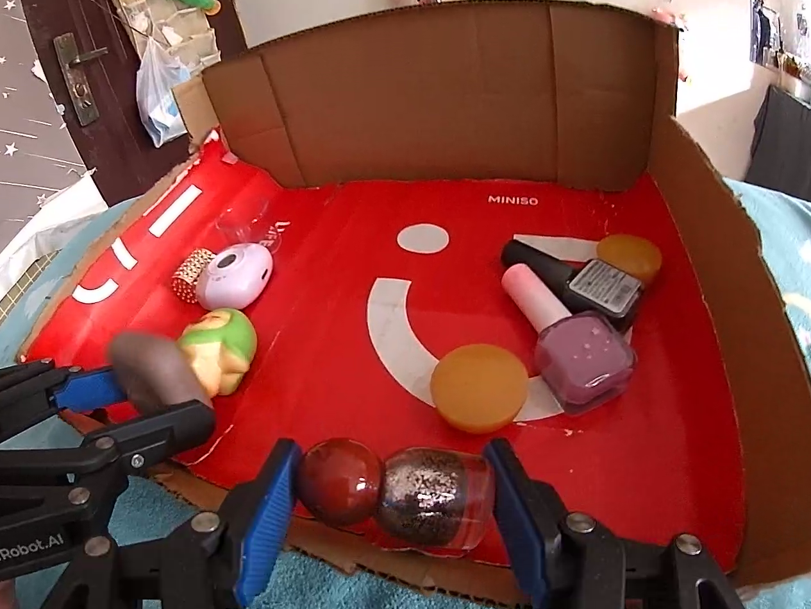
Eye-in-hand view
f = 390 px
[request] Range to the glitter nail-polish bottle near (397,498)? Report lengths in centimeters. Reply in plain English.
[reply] It's 9.9 cm away.
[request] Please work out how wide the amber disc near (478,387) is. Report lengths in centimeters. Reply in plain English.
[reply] I'd estimate 3.7 cm.
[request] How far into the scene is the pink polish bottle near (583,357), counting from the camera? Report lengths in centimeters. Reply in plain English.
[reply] It's about 14.0 cm away.
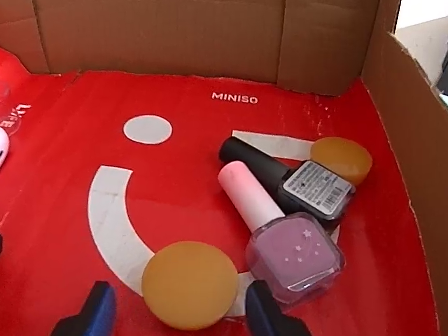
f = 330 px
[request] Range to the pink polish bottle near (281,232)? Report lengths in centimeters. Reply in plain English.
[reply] It's 13.5 cm away.
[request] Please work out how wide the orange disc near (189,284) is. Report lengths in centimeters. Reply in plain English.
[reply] I'd estimate 3.7 cm.
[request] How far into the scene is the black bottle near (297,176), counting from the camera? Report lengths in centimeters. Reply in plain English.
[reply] It's about 15.7 cm away.
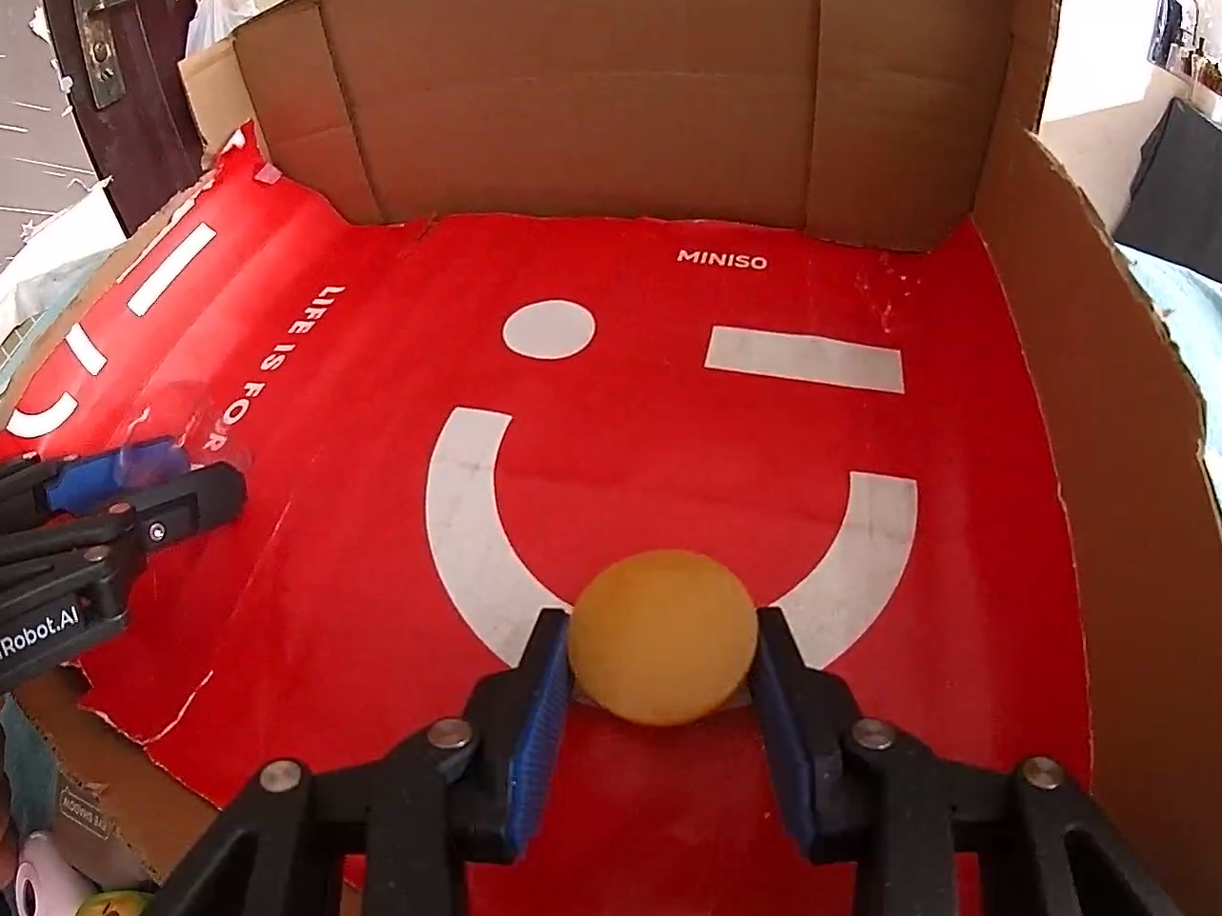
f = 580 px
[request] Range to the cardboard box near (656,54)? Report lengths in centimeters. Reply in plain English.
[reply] It's 17.5 cm away.
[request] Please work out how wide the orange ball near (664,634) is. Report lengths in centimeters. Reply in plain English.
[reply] I'd estimate 3.7 cm.
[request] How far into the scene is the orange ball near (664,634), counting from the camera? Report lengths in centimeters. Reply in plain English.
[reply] It's about 10.9 cm away.
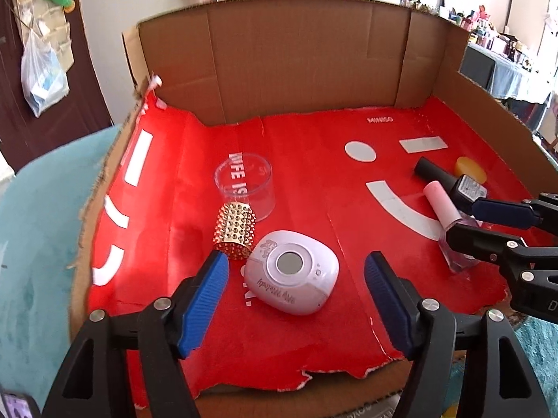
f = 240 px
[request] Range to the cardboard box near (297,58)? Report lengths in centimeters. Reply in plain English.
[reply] It's 22.2 cm away.
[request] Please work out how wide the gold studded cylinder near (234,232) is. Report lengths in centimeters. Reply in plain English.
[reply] I'd estimate 2.5 cm.
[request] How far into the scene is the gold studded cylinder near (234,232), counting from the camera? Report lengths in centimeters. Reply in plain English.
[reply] It's about 14.2 cm away.
